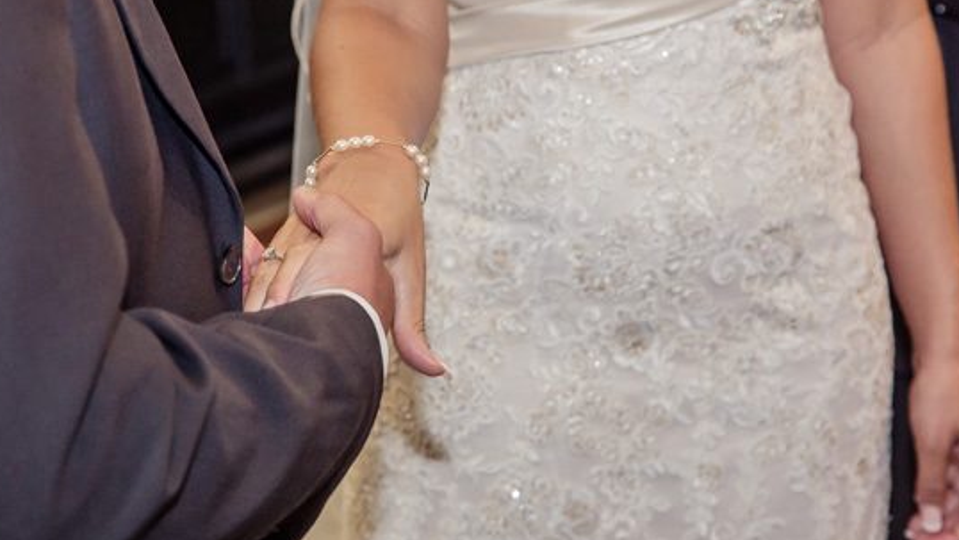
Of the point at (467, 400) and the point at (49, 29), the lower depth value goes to the point at (49, 29).
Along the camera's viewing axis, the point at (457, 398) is 147 centimetres out.
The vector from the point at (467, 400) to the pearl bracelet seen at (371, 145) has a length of 25 centimetres.
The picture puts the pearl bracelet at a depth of 130 centimetres.
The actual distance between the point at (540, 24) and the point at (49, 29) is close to 57 centimetres.
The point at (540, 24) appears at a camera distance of 147 centimetres.
